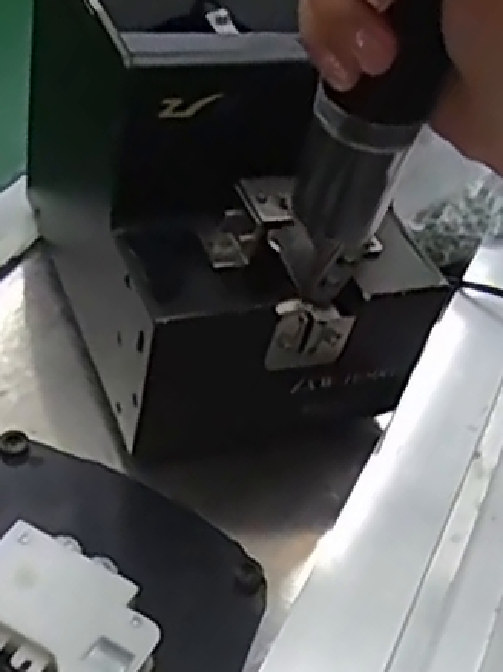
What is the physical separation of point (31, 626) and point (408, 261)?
0.208 m

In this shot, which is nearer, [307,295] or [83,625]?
[83,625]

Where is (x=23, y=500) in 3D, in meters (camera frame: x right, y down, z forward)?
(-0.087, 0.063, 0.356)

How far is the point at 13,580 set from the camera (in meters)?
0.300

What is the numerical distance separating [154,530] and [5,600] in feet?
0.237

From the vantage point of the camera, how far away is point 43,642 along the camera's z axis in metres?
0.288

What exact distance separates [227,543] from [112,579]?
0.197 feet

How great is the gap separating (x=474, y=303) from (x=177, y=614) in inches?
8.97

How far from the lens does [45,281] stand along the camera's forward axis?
45.7 centimetres

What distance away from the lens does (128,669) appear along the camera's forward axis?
285 mm

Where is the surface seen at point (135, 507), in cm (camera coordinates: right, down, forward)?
(-4.5, 6.6, 36.0)

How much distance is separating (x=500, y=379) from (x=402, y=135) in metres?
0.167

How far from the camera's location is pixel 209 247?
36.7 cm

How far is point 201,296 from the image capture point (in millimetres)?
351

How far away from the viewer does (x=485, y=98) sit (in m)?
0.273

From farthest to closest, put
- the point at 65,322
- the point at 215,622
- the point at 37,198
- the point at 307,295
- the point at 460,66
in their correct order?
the point at 37,198
the point at 65,322
the point at 307,295
the point at 215,622
the point at 460,66

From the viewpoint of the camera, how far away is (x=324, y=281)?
369 millimetres

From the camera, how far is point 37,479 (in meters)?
0.364

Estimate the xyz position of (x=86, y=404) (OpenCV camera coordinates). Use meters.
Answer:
(-0.070, 0.029, 0.402)

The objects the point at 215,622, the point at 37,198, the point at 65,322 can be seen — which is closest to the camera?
the point at 215,622

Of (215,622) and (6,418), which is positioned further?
(6,418)

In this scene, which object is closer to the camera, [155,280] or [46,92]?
[155,280]

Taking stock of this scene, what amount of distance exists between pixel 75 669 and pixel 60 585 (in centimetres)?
3.0
